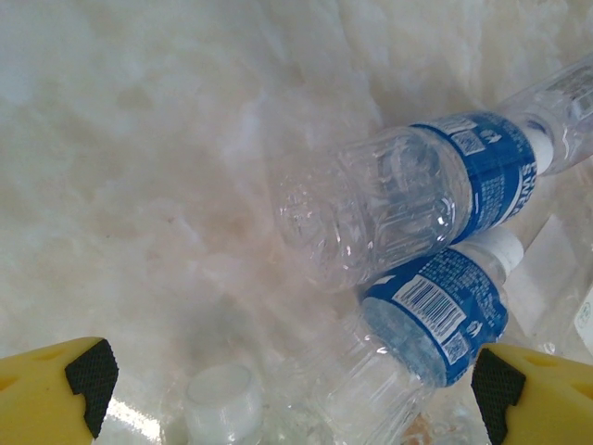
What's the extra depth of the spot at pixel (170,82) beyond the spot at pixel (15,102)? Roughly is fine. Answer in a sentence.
The gap is 2 cm.
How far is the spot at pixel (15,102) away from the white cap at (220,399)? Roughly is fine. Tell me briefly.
Just about 14 cm.
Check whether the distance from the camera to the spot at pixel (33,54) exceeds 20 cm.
No
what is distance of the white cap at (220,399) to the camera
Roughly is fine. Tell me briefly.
Estimated at 15 cm.
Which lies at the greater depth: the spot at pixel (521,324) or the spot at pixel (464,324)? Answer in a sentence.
The spot at pixel (521,324) is further.
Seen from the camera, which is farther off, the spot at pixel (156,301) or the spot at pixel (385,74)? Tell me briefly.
Looks like the spot at pixel (385,74).
